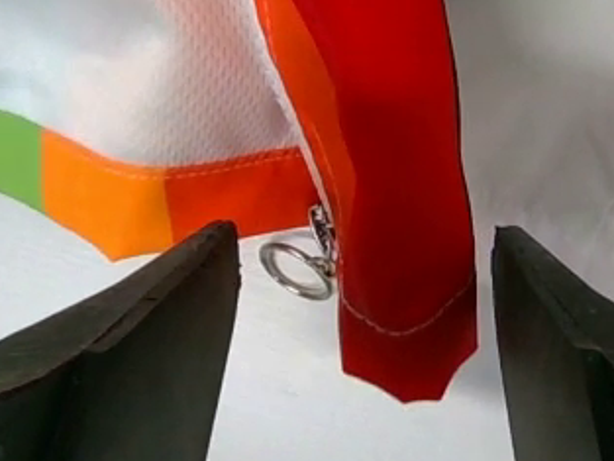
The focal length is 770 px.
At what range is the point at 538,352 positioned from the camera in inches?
4.07

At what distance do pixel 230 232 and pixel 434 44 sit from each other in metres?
0.055

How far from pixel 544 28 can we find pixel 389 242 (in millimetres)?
60

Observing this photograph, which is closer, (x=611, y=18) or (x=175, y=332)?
(x=175, y=332)

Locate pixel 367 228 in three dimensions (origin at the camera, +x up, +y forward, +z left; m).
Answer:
(0.000, 0.134, -0.011)

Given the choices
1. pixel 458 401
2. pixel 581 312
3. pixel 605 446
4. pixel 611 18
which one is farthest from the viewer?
pixel 458 401

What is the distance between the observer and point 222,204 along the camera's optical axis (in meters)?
0.182

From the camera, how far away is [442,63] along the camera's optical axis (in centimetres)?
11.9

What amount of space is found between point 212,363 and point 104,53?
0.074 metres

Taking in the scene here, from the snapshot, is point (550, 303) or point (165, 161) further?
point (165, 161)

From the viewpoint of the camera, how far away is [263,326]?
214 mm

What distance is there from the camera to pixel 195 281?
12.3 cm

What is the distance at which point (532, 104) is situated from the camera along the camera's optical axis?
0.540 feet

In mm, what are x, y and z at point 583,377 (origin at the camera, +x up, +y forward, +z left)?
(-15, 79, -29)

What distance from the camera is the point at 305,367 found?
0.217 m

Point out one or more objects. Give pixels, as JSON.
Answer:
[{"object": "silver zipper pull ring", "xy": [299, 263]}]

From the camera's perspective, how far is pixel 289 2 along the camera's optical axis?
0.117 m

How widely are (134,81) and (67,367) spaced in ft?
0.314
